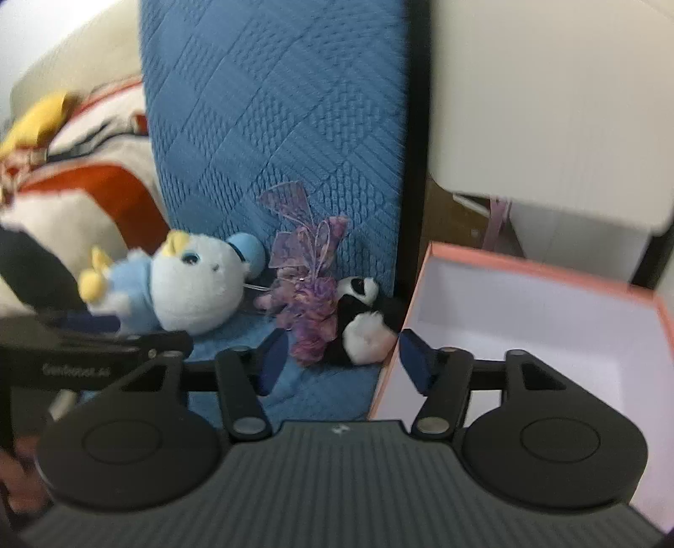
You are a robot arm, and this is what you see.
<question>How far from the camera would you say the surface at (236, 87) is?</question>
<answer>29.9 cm.</answer>
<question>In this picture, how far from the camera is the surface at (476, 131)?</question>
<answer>22.8 cm.</answer>
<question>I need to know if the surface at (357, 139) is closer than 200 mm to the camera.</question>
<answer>No.</answer>
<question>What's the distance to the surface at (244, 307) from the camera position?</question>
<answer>40.3 cm.</answer>
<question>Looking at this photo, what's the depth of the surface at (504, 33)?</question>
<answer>17.2 cm.</answer>
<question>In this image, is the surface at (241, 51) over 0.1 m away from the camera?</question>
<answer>Yes.</answer>
